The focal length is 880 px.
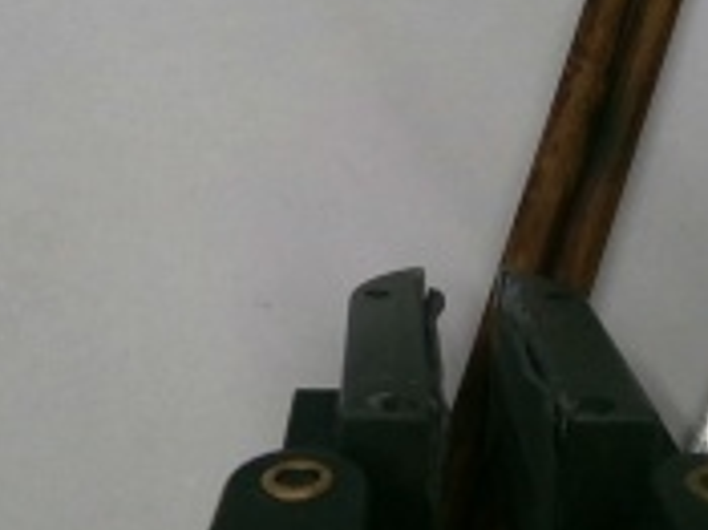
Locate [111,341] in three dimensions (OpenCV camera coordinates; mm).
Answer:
(-35, 11, 127)

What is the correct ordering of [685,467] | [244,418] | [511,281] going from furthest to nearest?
[244,418], [511,281], [685,467]

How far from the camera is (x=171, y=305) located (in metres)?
0.128

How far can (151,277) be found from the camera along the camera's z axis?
13.0cm

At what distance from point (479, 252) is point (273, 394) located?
0.035 meters

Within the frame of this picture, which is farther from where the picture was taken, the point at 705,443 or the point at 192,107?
the point at 192,107

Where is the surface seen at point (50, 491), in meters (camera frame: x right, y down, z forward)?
(-0.041, 0.031, 0.120)

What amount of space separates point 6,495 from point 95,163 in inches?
2.01

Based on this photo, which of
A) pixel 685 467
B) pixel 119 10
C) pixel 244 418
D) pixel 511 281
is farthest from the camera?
pixel 119 10

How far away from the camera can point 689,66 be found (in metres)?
0.133

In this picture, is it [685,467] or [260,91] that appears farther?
[260,91]

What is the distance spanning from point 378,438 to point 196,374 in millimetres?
58

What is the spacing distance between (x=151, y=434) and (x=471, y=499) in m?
0.050

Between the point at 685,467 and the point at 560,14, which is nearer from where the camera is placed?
the point at 685,467

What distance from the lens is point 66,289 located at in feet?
0.428

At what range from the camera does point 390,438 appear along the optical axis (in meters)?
0.070

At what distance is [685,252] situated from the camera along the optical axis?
0.122m

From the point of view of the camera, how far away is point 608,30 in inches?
5.38

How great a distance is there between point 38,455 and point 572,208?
8.3cm

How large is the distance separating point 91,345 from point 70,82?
4.5 cm

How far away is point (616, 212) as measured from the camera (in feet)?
0.412

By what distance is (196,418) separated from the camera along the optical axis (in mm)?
121

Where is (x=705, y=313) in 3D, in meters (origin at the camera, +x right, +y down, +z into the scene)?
(0.048, 0.007, 0.119)
